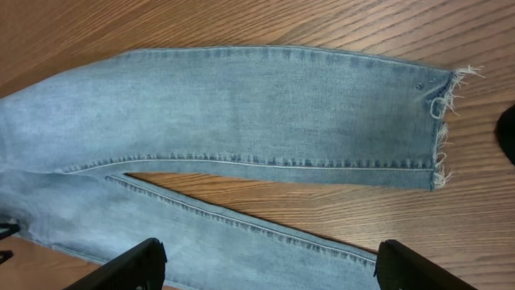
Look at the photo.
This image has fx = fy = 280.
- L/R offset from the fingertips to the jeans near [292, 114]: right 2.5 centimetres
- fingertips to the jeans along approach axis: 24.3 centimetres
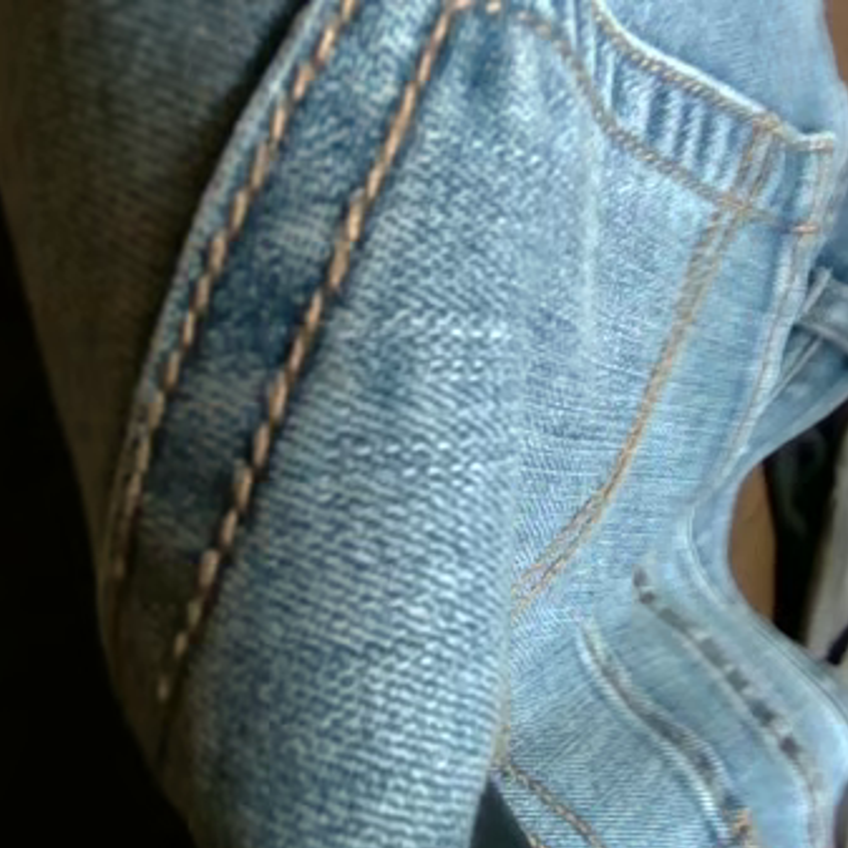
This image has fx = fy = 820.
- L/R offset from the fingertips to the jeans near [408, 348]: right 0.5 centimetres
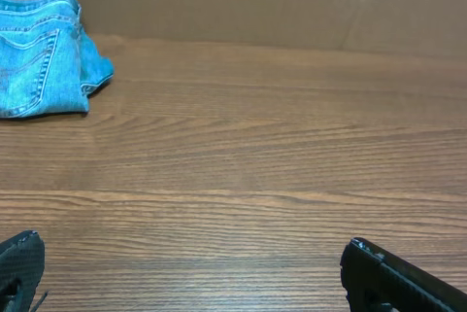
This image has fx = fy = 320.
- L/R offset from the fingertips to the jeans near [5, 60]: left 23.4 centimetres
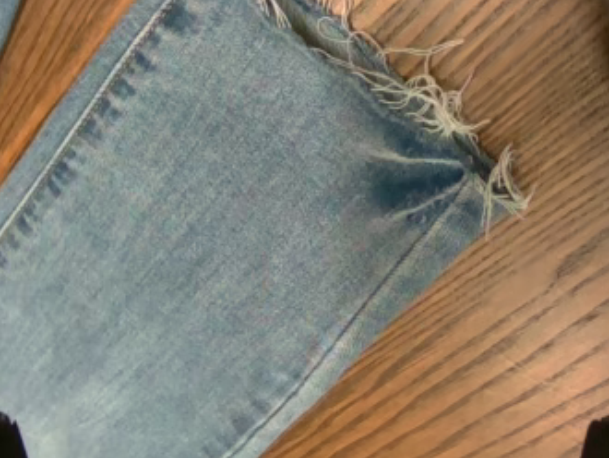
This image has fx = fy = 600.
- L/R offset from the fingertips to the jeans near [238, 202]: left 2.3 centimetres
